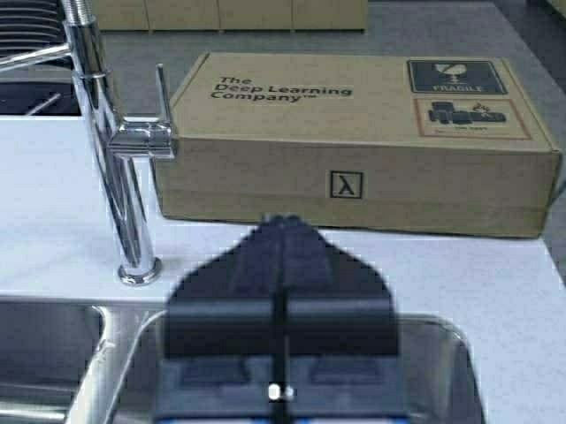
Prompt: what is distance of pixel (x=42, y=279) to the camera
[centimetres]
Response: The camera is 68 centimetres from pixel (x=42, y=279).

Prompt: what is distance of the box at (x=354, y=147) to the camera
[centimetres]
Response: The camera is 69 centimetres from the box at (x=354, y=147).

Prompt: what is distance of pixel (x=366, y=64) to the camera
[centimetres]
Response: The camera is 91 centimetres from pixel (x=366, y=64).

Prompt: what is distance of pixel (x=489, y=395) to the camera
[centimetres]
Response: The camera is 54 centimetres from pixel (x=489, y=395).

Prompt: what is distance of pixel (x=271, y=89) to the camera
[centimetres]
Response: The camera is 83 centimetres from pixel (x=271, y=89).

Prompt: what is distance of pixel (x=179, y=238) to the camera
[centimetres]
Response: The camera is 74 centimetres from pixel (x=179, y=238).

